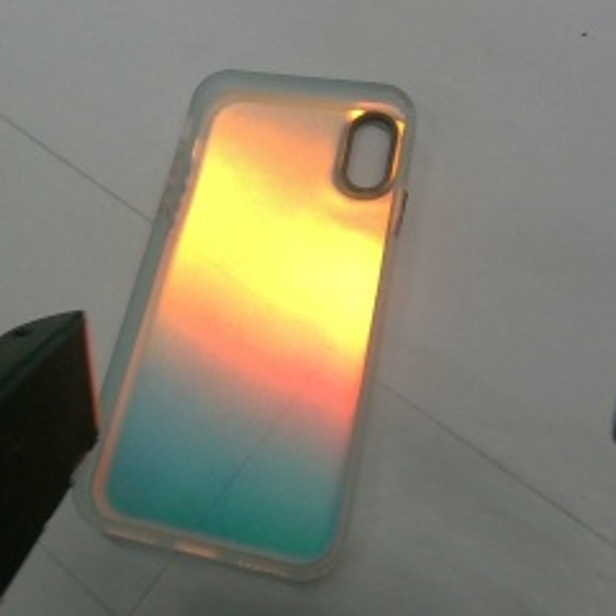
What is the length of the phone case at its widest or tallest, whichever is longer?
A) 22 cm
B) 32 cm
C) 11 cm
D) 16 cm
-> D)
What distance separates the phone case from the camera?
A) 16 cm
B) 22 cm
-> A)
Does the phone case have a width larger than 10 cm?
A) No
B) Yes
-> A)
